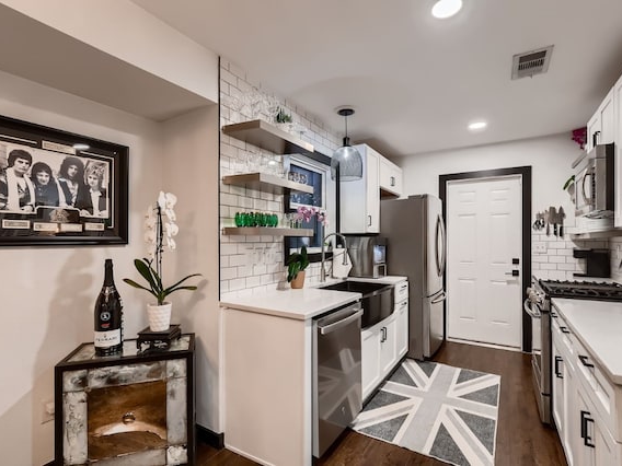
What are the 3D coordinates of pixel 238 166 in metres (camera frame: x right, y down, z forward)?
(-0.51, -0.46, 2.23)

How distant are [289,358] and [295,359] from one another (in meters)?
0.04

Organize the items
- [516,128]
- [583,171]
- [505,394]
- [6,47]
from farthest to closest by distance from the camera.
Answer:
1. [516,128]
2. [505,394]
3. [583,171]
4. [6,47]

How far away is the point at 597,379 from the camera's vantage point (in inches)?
48.8

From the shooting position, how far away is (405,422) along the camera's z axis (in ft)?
7.54

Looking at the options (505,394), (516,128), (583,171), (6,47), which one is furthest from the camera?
(516,128)

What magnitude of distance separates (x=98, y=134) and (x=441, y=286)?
372cm

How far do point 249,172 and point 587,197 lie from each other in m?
2.34

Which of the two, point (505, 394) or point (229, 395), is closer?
point (229, 395)

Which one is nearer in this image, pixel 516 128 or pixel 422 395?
pixel 422 395

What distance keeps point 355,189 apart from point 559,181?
2307mm

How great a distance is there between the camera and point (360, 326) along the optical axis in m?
2.35

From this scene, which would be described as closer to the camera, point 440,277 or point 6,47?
point 6,47

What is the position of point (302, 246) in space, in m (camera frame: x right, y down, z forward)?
(-0.07, 0.12, 2.87)

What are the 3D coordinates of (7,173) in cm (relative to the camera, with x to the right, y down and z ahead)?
(-154, -30, 163)

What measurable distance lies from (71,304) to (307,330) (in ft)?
4.58

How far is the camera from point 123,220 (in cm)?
212

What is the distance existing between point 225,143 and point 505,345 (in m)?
3.88

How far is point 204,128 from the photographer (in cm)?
214

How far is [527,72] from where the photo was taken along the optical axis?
2243mm

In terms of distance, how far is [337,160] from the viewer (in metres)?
2.91

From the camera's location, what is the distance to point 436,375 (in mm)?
3077

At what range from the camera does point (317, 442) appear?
184 centimetres
